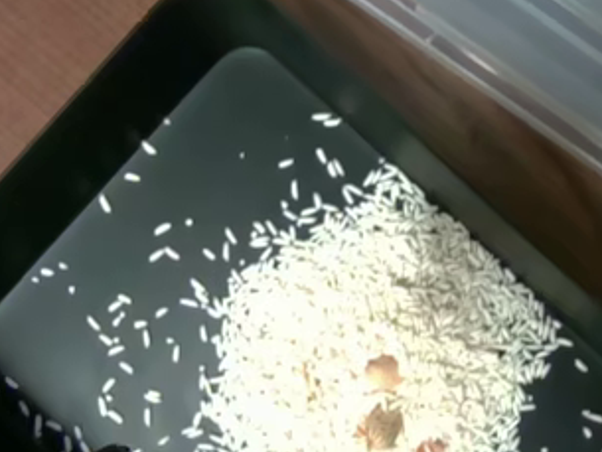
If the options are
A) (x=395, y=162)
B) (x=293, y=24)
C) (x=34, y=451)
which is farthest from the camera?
(x=34, y=451)

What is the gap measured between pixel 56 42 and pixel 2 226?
0.076 metres

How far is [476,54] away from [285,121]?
0.076 metres

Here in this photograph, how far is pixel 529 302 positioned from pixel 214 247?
0.120 metres

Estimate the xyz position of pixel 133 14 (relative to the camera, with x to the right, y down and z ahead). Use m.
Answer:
(-0.062, -0.080, 0.260)

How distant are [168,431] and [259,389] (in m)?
0.038

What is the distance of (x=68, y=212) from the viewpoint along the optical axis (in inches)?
10.06

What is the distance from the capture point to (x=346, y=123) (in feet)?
0.792

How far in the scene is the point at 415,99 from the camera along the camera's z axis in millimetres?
241

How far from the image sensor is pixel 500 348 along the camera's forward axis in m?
0.229

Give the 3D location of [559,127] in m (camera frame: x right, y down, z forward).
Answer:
(0.095, -0.037, 0.226)

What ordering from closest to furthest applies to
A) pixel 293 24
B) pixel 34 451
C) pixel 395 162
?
pixel 293 24 < pixel 395 162 < pixel 34 451

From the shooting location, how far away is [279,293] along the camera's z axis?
243mm

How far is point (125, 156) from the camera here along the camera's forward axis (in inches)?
10.01

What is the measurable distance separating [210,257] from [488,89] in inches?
4.79

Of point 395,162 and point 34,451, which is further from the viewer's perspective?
point 34,451

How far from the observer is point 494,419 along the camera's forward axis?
0.747ft

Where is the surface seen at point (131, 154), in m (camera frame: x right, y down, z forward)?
(-0.062, -0.026, 0.255)

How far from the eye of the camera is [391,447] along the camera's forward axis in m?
0.232

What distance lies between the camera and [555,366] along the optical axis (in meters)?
0.226

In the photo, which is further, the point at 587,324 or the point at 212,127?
the point at 212,127

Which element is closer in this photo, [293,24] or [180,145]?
[293,24]

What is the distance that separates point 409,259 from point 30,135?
15.2cm
